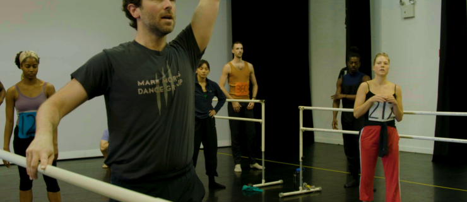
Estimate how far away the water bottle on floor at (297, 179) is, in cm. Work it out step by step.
Opposite edges: (303, 167), (296, 190)
Real size: about 23.3 cm
Apparent size = sqrt((303 - 296)^2 + (190 - 167)^2) = 24 px
Focal length: about 420 px
Depth = focal length * real size / apparent size = 420 * 23.3 / 24 = 407.8 cm
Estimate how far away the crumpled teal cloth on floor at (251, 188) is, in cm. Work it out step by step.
Opposite edges: (242, 187), (263, 191)
Real size: about 20.8 cm
Apparent size = sqrt((263 - 242)^2 + (191 - 187)^2) = 21 px
Depth = focal length * real size / apparent size = 420 * 20.8 / 21 = 416.0 cm
